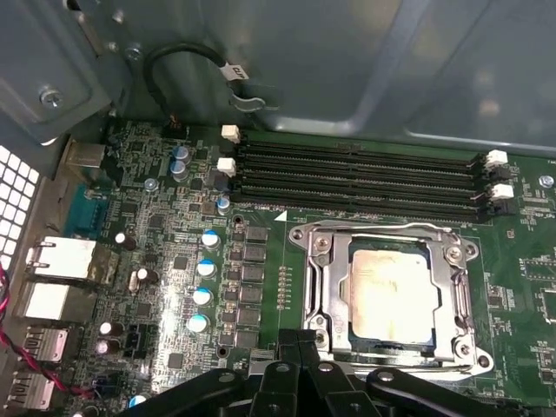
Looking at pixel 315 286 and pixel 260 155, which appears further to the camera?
pixel 260 155

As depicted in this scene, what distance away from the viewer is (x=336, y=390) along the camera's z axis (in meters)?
0.098

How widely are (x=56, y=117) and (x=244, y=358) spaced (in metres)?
0.132

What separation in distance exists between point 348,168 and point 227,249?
0.081m

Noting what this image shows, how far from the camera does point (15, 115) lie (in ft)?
0.413

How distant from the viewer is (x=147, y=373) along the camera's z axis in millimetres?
158

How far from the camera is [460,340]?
0.539 ft

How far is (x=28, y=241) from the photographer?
143 millimetres

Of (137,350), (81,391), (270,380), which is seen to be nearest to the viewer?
(270,380)

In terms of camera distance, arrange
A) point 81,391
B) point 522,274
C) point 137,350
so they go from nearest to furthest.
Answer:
1. point 81,391
2. point 137,350
3. point 522,274

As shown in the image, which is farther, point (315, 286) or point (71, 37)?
point (315, 286)

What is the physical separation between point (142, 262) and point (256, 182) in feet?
0.237

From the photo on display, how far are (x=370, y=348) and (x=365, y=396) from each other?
7.9 cm

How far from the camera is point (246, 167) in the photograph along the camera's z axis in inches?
7.47

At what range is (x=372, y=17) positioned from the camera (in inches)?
5.22

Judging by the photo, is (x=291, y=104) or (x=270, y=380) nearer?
(x=270, y=380)

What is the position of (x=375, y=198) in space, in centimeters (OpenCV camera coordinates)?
(5.6, -0.8, 19.2)

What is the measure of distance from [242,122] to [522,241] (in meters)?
0.171

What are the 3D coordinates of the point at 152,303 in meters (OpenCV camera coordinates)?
(-0.060, 0.045, 0.168)

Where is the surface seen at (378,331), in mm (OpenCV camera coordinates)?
(48, 56, 162)

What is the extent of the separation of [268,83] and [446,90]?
0.087 m

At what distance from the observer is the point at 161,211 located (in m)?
0.184

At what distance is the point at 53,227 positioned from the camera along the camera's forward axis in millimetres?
157
